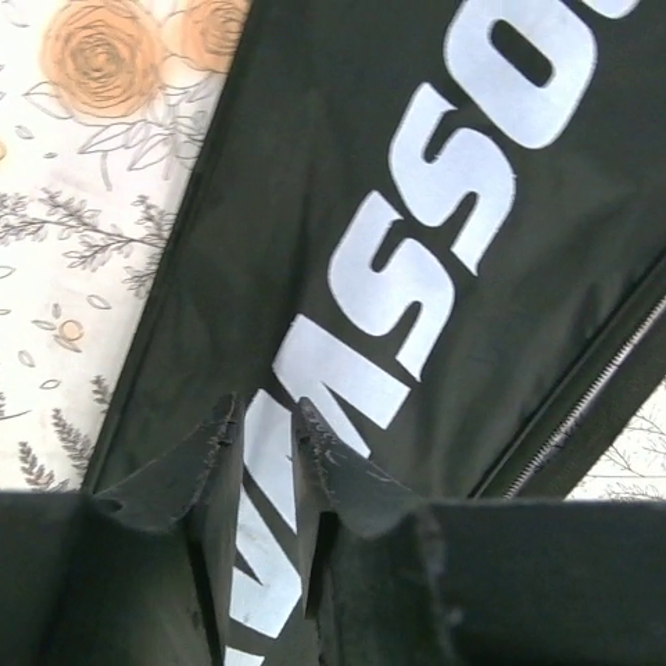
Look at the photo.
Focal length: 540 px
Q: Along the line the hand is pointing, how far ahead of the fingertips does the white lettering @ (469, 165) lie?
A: 0.079 m.
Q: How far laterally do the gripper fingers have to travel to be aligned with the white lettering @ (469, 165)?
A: 0.067 m right.
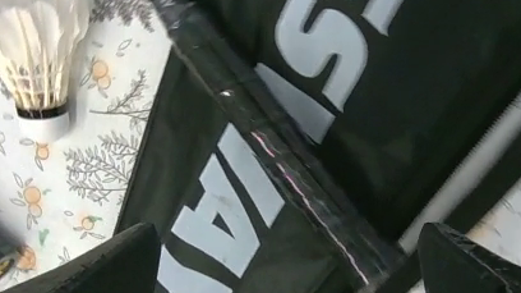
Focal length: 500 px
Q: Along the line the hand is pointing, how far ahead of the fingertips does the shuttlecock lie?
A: 0.127 m.
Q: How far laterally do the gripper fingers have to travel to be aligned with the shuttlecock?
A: 0.126 m left.
